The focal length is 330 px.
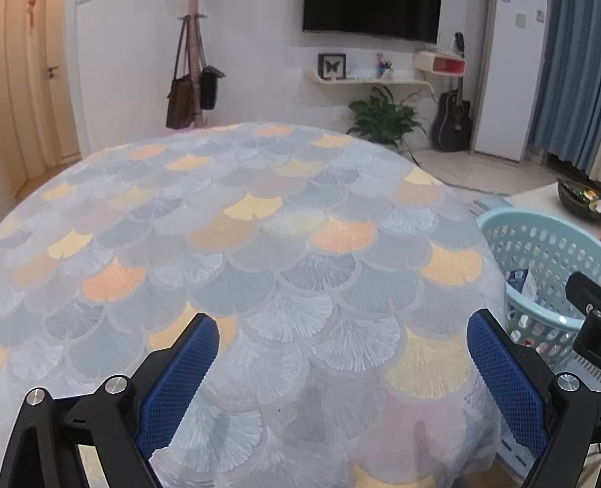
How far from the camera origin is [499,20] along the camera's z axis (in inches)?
68.52

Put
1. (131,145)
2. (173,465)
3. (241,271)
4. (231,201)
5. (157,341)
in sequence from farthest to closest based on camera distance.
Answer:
(131,145)
(231,201)
(241,271)
(157,341)
(173,465)

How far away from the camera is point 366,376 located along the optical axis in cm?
17.0

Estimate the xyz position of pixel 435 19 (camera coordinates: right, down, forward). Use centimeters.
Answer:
(94.3, -164.8, 182.8)

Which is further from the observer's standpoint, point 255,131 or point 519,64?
point 519,64

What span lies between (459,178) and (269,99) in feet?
4.645

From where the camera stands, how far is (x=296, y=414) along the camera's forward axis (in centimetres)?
15.4

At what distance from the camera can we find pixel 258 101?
1.808m

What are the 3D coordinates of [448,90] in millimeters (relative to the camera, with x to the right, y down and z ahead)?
(1202, -1282, 2292)

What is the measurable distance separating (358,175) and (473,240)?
0.152 metres

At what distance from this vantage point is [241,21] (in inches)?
58.76

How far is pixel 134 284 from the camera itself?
0.229 m

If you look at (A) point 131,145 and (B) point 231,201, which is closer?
(B) point 231,201

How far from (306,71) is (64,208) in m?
1.815

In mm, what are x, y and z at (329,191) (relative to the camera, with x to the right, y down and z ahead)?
(29, -54, 332)

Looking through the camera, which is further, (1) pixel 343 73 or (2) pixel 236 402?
(1) pixel 343 73

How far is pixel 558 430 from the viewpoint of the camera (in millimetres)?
42

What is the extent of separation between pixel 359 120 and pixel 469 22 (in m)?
1.429

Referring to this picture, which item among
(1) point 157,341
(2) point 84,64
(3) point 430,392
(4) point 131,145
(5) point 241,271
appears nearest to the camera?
(3) point 430,392

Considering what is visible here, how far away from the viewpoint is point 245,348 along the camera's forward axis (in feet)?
0.616

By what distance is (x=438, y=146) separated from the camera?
2.484 m

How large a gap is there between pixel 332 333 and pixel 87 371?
16.3 centimetres

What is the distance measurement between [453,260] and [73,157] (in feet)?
10.617
